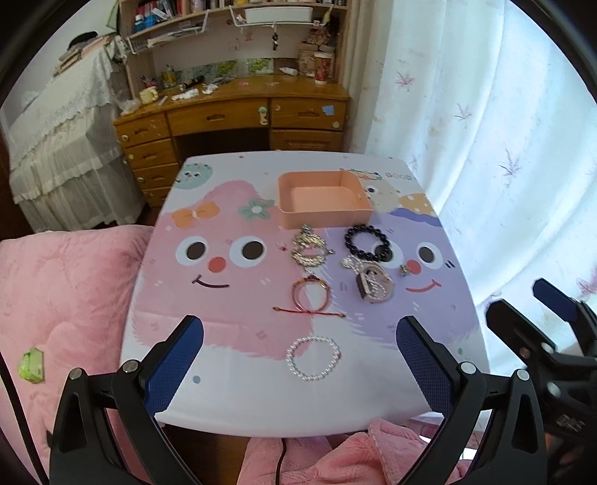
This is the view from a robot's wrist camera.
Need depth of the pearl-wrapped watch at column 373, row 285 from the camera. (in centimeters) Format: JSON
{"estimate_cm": 38.4}
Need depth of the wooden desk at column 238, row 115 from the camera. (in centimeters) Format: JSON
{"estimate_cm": 87.5}
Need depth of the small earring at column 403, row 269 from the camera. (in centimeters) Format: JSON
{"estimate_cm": 40.2}
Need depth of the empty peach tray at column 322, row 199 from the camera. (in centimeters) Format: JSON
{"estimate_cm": 50.2}
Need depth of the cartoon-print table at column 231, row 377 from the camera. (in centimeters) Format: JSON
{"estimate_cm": 29.1}
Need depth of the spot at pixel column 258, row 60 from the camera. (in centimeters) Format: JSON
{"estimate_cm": 102.4}
